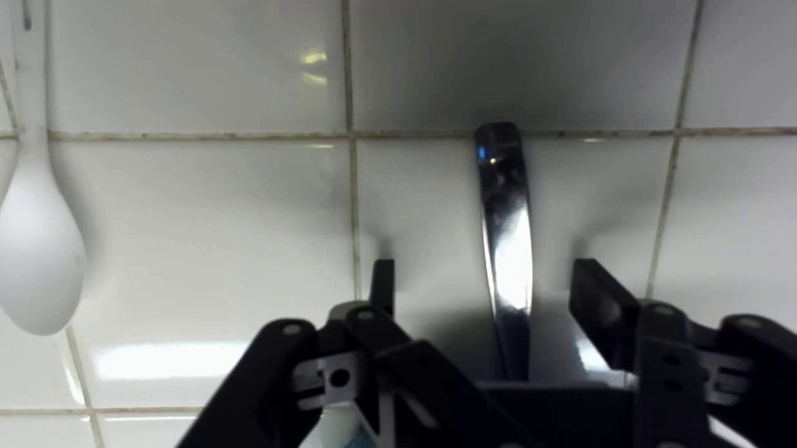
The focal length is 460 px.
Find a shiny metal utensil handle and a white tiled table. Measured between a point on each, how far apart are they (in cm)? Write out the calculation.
Shiny metal utensil handle: pixel (507, 205), depth ≈ 15.9 cm
White tiled table: pixel (218, 249), depth ≈ 16.7 cm
Offset in the image plane ≈ 10.5 cm
Depth offset = 16.7 - 15.9 = 0.8 cm
Distance = √(offset in the image plane² + depth offset²) = √(10.5² + 0.8²) = 10.5 cm
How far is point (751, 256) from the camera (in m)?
0.167
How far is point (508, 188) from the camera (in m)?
0.156
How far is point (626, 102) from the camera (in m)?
0.151
